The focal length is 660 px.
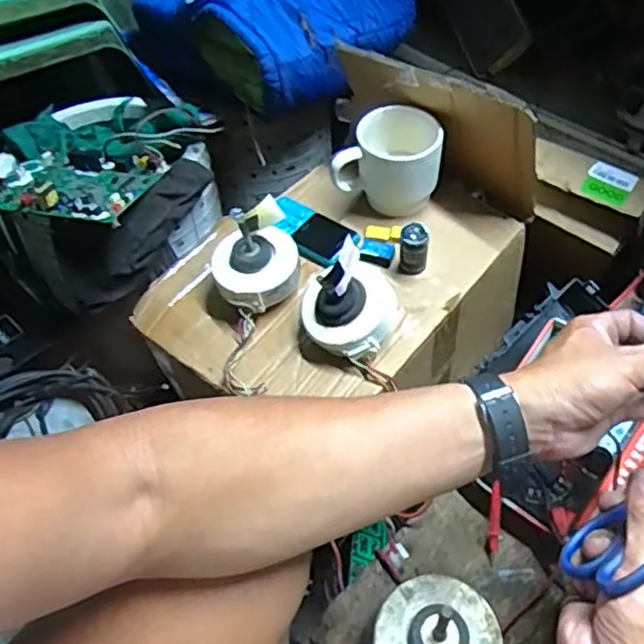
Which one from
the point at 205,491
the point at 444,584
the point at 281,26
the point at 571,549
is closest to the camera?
the point at 205,491

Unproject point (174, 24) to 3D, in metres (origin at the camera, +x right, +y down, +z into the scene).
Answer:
(-0.198, -0.402, 0.875)

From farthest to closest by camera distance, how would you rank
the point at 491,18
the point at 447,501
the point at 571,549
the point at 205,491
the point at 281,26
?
the point at 491,18 > the point at 281,26 > the point at 447,501 > the point at 571,549 > the point at 205,491

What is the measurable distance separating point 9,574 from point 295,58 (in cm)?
63.3

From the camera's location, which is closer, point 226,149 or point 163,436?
point 163,436

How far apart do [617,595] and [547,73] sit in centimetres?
75.9

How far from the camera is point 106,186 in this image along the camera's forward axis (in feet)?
2.659

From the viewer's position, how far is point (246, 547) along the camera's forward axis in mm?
386

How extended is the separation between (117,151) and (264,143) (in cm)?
21.9

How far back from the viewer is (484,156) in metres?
0.744

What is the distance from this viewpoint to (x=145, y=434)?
1.266 feet

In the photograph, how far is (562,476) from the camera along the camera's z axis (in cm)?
55.7

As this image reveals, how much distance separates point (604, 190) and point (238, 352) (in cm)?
45.7

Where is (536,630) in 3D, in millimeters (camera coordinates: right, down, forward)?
(169, 242, 524)

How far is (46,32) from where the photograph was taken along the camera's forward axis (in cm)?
101.9

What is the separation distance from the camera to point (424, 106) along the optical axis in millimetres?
709

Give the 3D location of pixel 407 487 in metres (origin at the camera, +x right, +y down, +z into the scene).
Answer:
(0.052, 0.100, 0.402)

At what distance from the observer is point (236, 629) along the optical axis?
41.1 cm

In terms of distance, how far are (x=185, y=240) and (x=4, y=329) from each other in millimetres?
297

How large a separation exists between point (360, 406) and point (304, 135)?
670mm

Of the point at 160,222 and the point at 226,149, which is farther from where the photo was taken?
the point at 226,149

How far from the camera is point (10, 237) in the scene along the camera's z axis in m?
1.128

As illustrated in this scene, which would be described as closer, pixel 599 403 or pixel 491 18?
pixel 599 403
